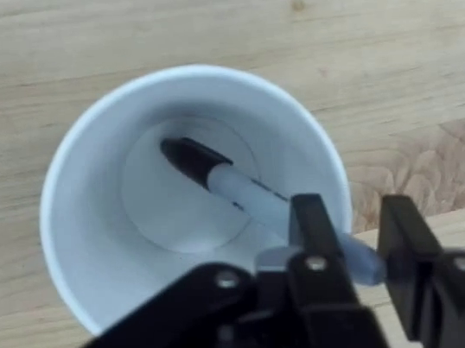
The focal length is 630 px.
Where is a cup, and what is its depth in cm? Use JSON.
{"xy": [135, 225], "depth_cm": 28.2}
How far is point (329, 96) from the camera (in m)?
0.289
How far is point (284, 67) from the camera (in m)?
0.285
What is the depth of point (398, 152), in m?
0.295
